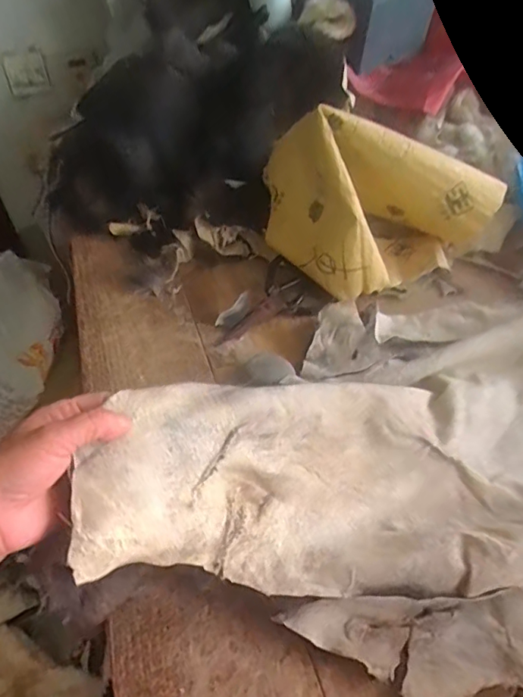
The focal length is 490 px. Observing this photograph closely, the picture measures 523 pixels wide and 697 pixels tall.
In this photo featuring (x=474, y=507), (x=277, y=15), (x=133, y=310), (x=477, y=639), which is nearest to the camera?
(x=477, y=639)

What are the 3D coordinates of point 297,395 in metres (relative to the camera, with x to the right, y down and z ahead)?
(0.031, 0.041, 0.432)

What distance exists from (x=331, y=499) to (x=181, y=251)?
0.465 metres

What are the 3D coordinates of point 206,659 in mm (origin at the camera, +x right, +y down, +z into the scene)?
(-43, 246, 390)

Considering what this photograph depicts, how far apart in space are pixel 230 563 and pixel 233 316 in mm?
336

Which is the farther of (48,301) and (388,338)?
(48,301)

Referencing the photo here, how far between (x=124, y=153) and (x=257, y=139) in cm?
22.3

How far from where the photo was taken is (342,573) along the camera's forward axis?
15.77 inches

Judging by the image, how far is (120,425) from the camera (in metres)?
0.338

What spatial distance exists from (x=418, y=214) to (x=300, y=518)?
0.464m

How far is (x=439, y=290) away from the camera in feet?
2.333

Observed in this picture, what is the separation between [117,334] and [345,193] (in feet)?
1.139

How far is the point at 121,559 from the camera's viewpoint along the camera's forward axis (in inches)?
12.63

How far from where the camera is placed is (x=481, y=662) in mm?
377

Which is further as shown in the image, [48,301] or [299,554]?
[48,301]

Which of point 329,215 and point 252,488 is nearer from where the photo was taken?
point 252,488

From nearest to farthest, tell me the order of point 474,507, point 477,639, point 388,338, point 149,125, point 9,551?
point 9,551
point 477,639
point 474,507
point 388,338
point 149,125

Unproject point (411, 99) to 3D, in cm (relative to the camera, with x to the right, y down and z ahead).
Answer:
(28.3, -46.9, 93.0)

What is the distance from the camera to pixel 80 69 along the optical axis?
4.047ft

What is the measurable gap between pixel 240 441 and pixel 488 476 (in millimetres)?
258

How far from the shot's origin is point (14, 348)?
1.215 metres

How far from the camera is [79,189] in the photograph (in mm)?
840

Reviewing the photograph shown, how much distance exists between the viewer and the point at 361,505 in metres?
0.450
